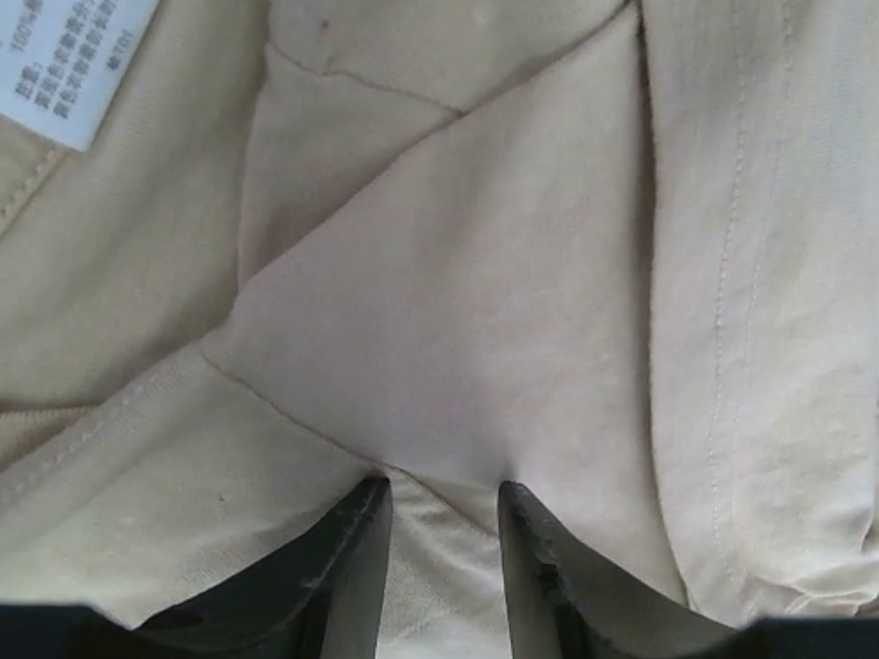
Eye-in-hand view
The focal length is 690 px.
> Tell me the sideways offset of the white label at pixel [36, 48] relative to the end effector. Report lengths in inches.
2 inches left.
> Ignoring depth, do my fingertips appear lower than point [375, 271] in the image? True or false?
True.
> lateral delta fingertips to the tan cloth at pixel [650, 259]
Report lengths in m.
0.04 metres right.
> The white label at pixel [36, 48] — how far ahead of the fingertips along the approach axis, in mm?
18 millimetres.
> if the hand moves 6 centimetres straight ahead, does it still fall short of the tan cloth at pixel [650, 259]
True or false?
False.
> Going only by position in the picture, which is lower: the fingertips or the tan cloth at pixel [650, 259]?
The fingertips.
